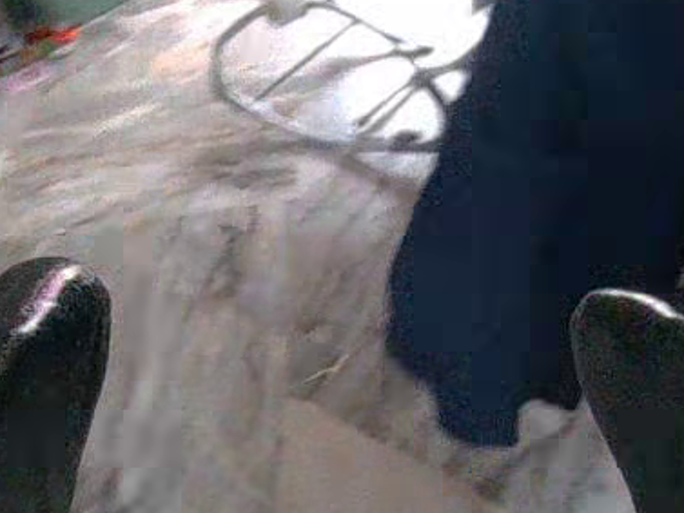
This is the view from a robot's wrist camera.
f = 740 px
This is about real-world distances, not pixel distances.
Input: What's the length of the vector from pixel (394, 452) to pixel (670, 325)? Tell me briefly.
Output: From pixel (394, 452) to pixel (670, 325) it is 0.813 m.
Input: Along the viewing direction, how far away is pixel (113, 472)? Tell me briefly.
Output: The distance between the lens and pixel (113, 472) is 0.887 m.
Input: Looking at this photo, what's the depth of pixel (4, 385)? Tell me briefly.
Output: The depth of pixel (4, 385) is 0.067 m.
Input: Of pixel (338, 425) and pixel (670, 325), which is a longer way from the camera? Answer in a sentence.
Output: Of the two, pixel (338, 425) and pixel (670, 325), the farther is pixel (338, 425).
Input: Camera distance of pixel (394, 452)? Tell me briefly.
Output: Pixel (394, 452) appears at a camera distance of 0.863 m.
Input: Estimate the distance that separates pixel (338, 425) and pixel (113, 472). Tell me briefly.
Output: From pixel (338, 425) to pixel (113, 472) it is 0.283 m.
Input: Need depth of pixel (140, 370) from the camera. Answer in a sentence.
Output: The estimated depth of pixel (140, 370) from the camera is 1.002 m.
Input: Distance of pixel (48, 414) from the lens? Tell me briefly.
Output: Pixel (48, 414) appears at a camera distance of 0.077 m.
